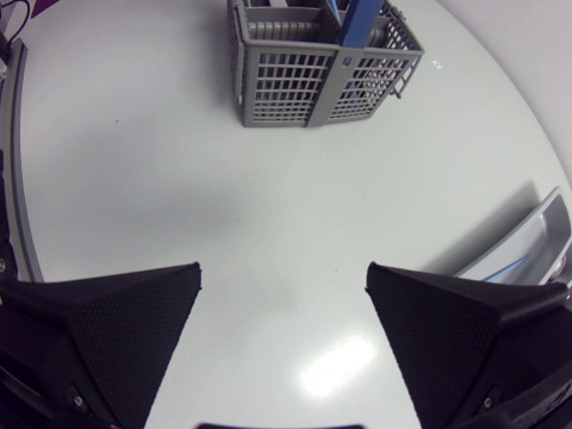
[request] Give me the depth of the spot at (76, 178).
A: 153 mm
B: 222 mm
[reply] B: 222 mm
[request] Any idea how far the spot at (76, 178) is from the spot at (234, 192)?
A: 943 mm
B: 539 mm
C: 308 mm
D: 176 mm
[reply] D: 176 mm
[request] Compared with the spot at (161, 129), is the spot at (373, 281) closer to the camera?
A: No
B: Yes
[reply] B: Yes
